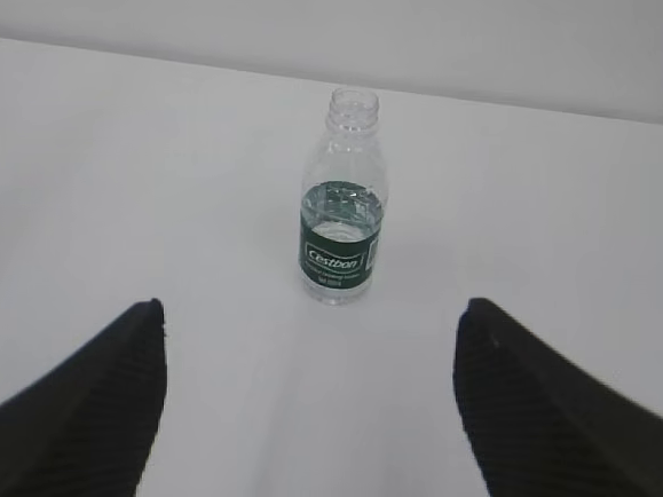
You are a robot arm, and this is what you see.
how far to the bottle seen at (x=345, y=179) from the fingertips
I need it in inches. Just the number.
Answer:
9
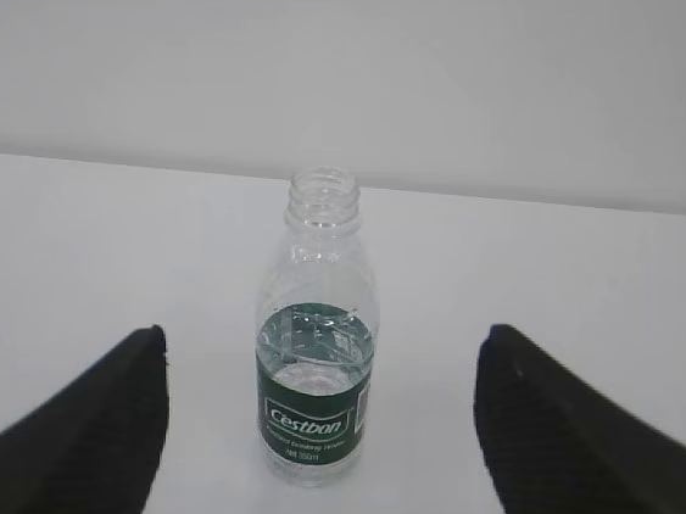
how far to the bottle seen at (x=317, y=305) from the fingertips
I need it in inches. Just the number.
Answer:
5
